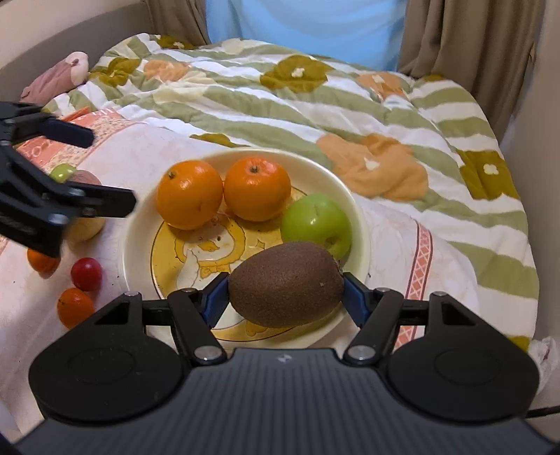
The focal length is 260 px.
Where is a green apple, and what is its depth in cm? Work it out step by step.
Pixel: (316, 220)
Endpoints: (284, 211), (352, 237)
Apparent size = √((352 − 284)² + (237 − 211)²) = 73 px
Real size ≈ 5.5 cm
Depth = focal length × real size / apparent size = 260 × 5.5 / 73 = 19.6 cm
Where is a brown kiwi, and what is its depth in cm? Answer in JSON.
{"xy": [287, 284], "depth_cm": 11.8}
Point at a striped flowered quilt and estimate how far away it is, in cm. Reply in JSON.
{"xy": [315, 104], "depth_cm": 70.6}
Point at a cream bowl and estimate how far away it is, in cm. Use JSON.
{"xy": [360, 224], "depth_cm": 19.9}
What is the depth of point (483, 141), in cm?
62.8
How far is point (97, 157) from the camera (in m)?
0.309
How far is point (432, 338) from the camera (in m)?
0.057
